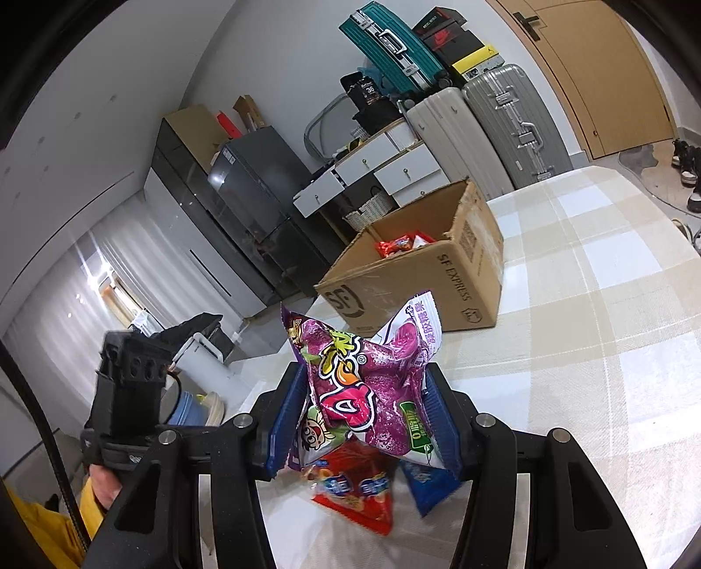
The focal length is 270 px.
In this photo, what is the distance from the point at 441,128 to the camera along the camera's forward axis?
1.22 m

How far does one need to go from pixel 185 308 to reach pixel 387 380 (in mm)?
4169

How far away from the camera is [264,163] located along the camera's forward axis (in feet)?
6.66

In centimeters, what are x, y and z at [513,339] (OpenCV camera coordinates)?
(14.5, 3.5, 22.8)

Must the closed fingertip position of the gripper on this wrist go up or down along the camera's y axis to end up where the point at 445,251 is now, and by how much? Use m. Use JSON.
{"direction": "up", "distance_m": 0.081}

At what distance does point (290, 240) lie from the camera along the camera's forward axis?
2349 millimetres

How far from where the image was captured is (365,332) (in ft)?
1.29

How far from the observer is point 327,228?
90.29 inches

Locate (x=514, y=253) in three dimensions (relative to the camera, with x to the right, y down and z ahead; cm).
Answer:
(21.0, -6.8, 32.5)

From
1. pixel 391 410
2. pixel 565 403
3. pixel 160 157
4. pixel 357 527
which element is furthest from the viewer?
pixel 160 157

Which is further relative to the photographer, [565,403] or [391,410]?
[565,403]

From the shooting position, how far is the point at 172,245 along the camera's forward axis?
10.750ft

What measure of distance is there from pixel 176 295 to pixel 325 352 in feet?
13.69

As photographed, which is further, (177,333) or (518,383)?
(177,333)

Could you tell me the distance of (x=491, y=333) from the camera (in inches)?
9.98

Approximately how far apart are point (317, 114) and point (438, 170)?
4.287 feet

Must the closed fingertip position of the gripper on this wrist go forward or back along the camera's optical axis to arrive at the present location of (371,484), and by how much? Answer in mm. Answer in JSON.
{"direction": "forward", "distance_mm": 40}

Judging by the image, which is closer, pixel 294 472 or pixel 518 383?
pixel 518 383

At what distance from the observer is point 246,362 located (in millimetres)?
1072

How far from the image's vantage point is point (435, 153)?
1.35 meters

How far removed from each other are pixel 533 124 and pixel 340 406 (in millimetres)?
1578

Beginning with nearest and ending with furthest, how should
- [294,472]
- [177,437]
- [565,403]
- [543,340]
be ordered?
[177,437]
[565,403]
[543,340]
[294,472]

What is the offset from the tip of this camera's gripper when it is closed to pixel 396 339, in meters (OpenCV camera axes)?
(0.016, -0.018, 0.007)

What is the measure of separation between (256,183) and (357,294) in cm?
216.1

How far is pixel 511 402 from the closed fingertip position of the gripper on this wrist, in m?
0.14

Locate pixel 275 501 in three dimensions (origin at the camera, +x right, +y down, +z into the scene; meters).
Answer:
(-0.101, 0.231, 0.236)

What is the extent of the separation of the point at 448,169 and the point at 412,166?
0.23 meters
